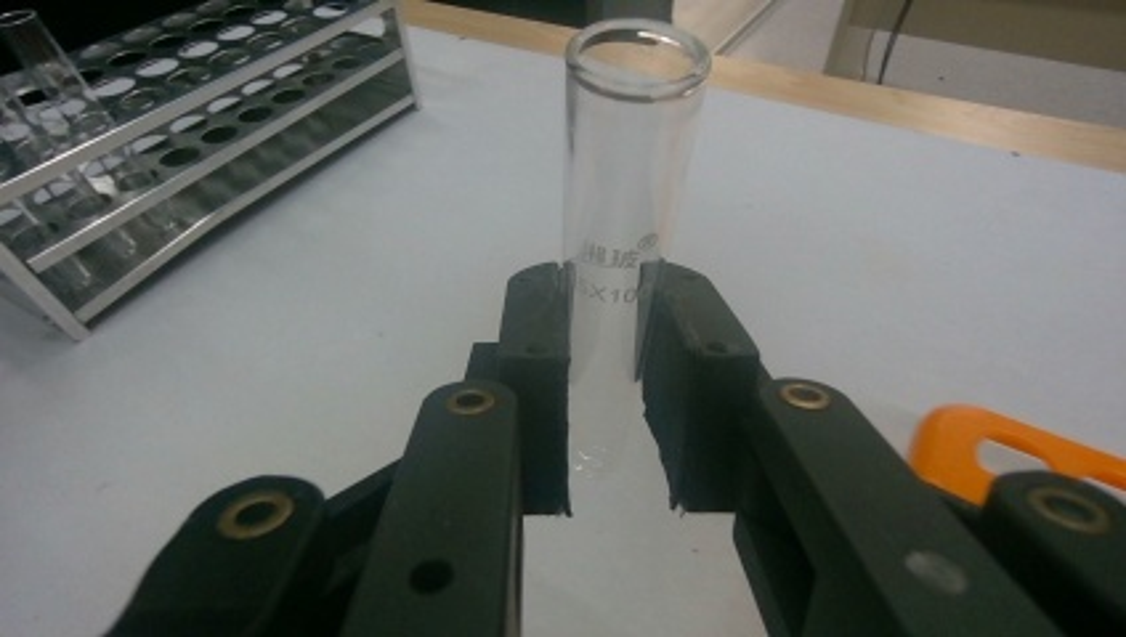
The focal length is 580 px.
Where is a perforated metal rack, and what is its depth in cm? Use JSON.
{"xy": [224, 86], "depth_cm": 27.4}
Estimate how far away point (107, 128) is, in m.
0.242
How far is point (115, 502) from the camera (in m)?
0.204
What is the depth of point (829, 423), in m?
0.068
